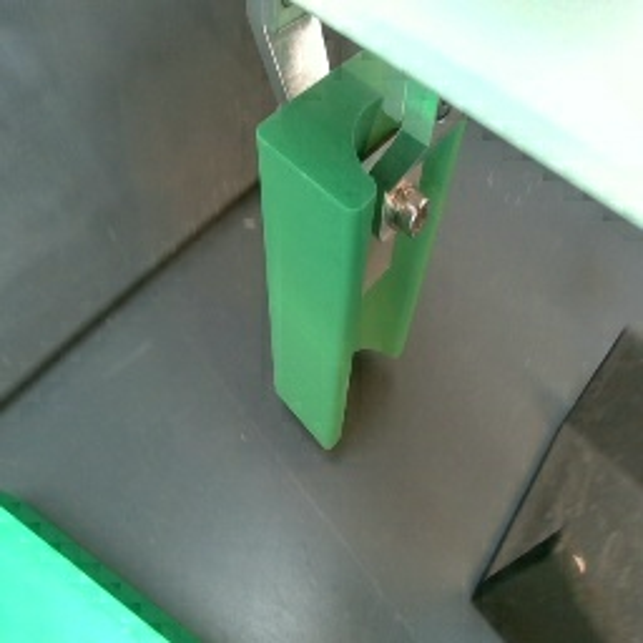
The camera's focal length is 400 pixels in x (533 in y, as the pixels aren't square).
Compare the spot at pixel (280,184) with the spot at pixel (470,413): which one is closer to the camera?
the spot at pixel (280,184)
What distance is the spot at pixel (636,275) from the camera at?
approx. 22.3 cm
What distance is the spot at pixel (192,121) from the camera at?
approx. 24.1 cm
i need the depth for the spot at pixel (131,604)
approx. 13.3 cm
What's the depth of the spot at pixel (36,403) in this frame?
approx. 20.9 cm
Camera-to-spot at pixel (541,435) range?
approx. 18.6 cm
